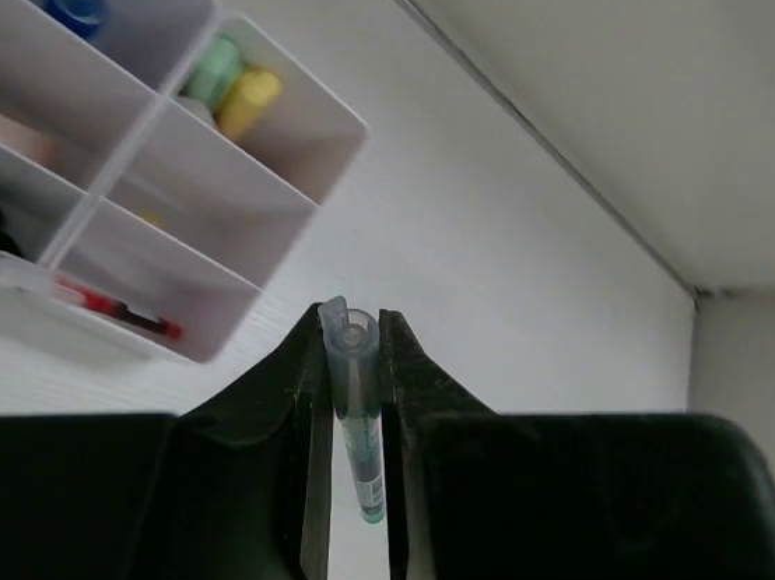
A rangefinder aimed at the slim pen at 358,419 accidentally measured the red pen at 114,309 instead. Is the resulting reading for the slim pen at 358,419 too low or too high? Too high.
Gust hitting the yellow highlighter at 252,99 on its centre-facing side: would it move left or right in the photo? Left.
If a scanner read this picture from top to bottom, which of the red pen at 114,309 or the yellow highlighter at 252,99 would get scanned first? The yellow highlighter.
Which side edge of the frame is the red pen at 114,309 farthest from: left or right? Right.
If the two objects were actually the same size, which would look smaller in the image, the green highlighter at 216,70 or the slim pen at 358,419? The green highlighter.
